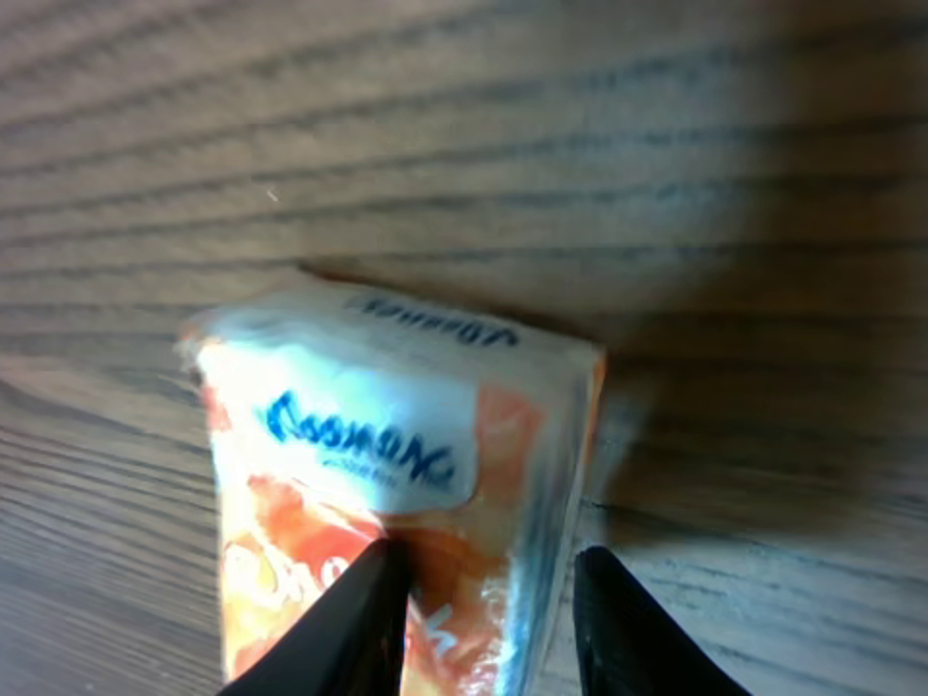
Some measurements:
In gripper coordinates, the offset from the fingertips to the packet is 1 centimeter left, 3 centimeters up and 0 centimeters back.
